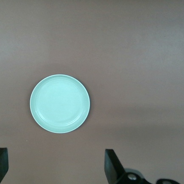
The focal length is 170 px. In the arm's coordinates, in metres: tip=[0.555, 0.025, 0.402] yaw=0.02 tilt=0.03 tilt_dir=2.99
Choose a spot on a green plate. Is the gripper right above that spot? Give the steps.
Green plate: pixel (59, 103)
Spot straight below the gripper: (68, 97)
Error right in the image: about -0.029 m
Error up in the image: about -0.022 m
Image right, in the arm's axes = (cos(yaw), sin(yaw)) = (cos(0.02), sin(0.02)) = (1.000, 0.020)
Image up, in the arm's axes = (-sin(yaw), cos(yaw)) = (-0.020, 1.000)
Move = error right * image right + error up * image up = -0.029 * (1.000, 0.020) + (-0.022) * (-0.020, 1.000) = (-0.029, -0.023) m
New position = tip + move = (0.555, 0.025) + (-0.029, -0.023) = (0.526, 0.002) m
Length of the move = sqrt((-0.029)^2 + (-0.023)^2) = 0.037 m
Lined up (within 0.02 m)? 0.037 >= 0.02, so no
